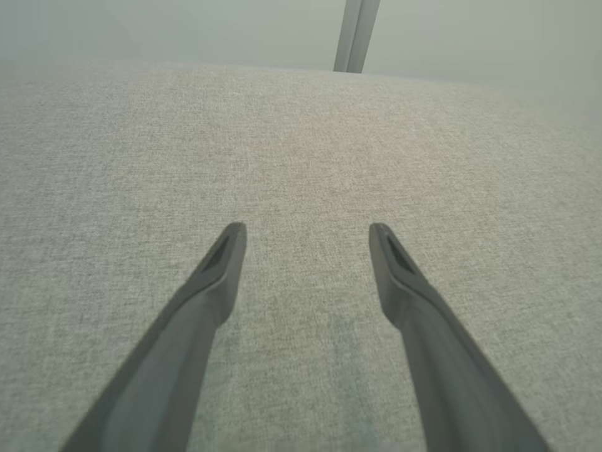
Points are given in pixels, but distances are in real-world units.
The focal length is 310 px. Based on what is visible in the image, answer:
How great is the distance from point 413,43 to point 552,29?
1.113 feet

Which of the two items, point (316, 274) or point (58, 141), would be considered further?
point (58, 141)

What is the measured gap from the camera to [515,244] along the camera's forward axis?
175 mm

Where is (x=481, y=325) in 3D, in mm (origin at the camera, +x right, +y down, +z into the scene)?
(83, 46, 139)

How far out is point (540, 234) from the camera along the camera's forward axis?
18.3 cm

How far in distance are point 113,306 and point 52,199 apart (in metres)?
0.074

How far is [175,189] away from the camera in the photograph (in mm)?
165

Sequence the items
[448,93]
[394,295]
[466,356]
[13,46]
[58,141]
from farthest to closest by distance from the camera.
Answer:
[13,46] > [448,93] > [58,141] > [394,295] > [466,356]

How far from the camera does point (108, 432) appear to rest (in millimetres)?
51

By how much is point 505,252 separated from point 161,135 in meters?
0.220

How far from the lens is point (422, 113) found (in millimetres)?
274

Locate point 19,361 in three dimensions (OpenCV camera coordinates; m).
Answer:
(-0.099, 0.048, 0.102)

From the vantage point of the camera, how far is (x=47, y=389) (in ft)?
0.325

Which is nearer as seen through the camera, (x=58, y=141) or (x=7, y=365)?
(x=7, y=365)

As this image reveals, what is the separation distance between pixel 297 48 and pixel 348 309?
2.009ft

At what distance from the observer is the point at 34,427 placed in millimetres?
92

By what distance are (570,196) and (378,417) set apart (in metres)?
0.218

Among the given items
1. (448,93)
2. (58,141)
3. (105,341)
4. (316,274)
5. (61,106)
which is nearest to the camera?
(105,341)

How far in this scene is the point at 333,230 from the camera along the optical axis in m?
0.162

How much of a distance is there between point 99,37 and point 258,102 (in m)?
0.468

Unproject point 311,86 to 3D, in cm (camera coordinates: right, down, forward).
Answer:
(1.1, -13.1, 28.3)

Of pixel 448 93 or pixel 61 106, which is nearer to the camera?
pixel 61 106

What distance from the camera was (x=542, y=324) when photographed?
144 millimetres
